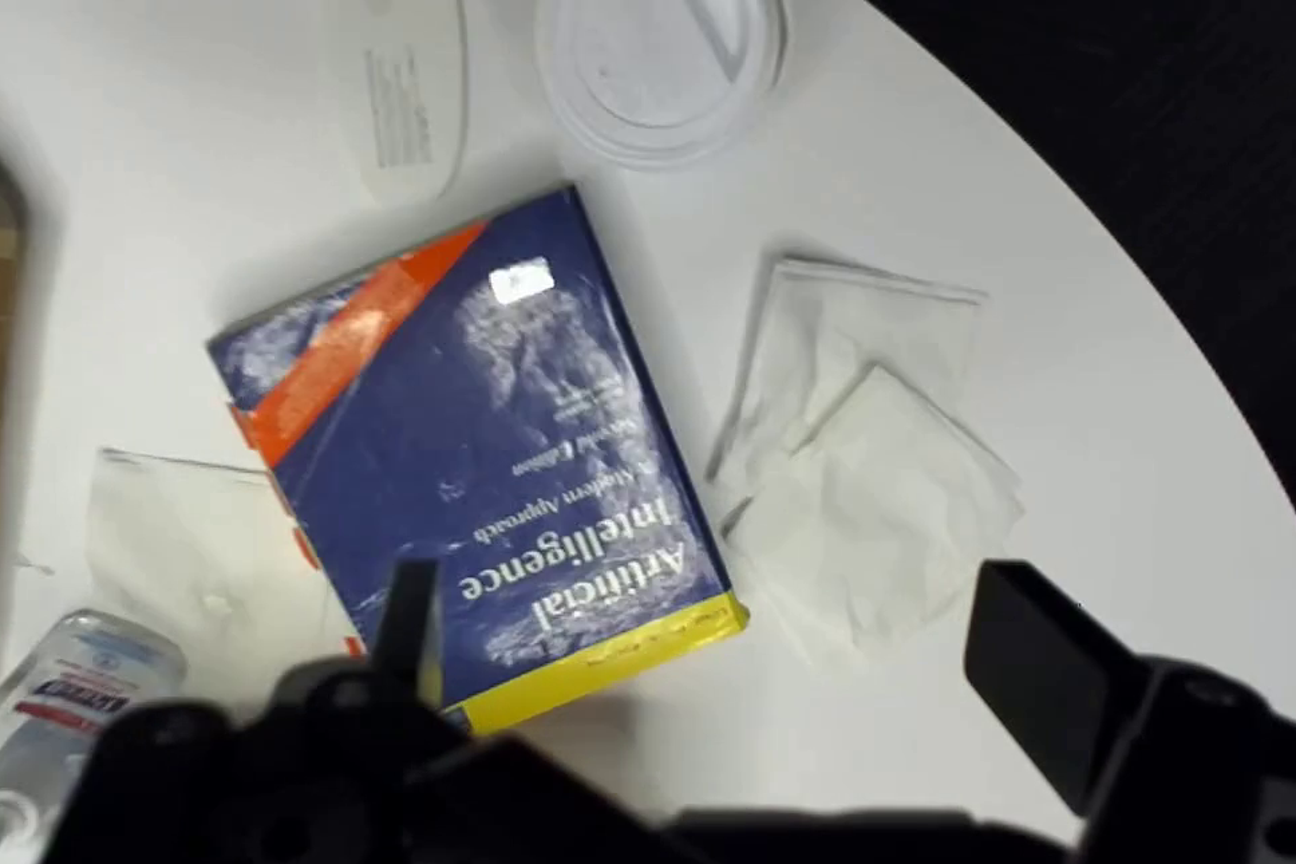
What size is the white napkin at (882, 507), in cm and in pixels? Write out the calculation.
Actual span ≈ 13.5 cm
Edges: (782, 625), (954, 423)
Span in pixels = √((954 - 782)² + (625 - 423)²) = 265 px
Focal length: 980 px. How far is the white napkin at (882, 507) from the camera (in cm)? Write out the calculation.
Depth = focal length × actual span / span in pixels = 980 × 13.5 / 265 = 49.9 cm
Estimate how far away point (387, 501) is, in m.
0.463
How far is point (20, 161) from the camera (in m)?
0.460
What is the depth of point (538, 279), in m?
0.441
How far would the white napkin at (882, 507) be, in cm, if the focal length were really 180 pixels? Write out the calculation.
Depth = focal length × actual span / span in pixels = 180 × 13.5 / 265 = 9.2 cm
